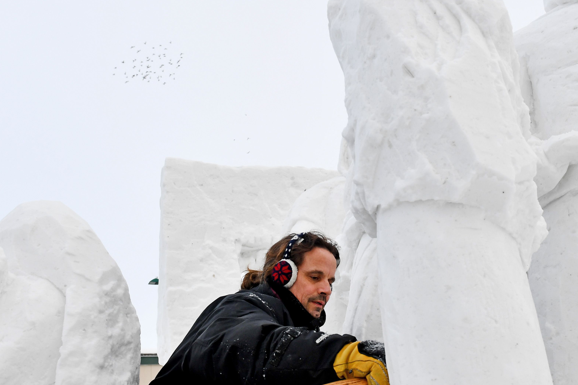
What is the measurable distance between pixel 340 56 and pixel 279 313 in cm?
79

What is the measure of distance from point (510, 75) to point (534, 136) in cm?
61

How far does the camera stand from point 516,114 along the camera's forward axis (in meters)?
2.08

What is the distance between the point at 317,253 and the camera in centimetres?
244

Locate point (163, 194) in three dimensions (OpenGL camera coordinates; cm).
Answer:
(-120, -2, -749)

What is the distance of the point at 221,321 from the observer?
2.14 metres

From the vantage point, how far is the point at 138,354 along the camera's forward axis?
2565mm

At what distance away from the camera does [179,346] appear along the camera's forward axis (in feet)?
7.31

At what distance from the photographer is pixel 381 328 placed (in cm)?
249

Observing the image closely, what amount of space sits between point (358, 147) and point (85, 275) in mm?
995

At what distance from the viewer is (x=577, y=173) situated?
8.06ft

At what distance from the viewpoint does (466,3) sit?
6.75 ft

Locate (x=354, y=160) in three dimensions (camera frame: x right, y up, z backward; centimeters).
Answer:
(18, 9, -207)

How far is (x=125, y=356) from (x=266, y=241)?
16.8ft

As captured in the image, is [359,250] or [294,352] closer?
[294,352]

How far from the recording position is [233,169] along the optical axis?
7622 mm

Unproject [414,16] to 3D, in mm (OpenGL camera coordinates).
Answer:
(338, 475, -2023)

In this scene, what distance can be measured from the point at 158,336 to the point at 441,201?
6.27 m

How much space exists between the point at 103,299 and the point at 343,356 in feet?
2.95
